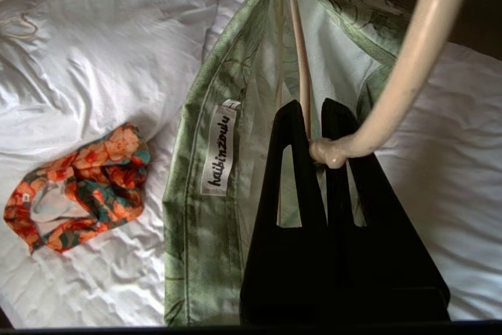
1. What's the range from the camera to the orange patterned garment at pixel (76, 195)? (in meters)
approximately 0.919 meters
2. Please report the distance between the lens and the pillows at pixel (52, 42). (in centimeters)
approximately 90.6 centimeters
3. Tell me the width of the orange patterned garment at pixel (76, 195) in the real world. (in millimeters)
approximately 226 millimeters
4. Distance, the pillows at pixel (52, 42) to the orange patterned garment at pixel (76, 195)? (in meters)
approximately 0.375 meters
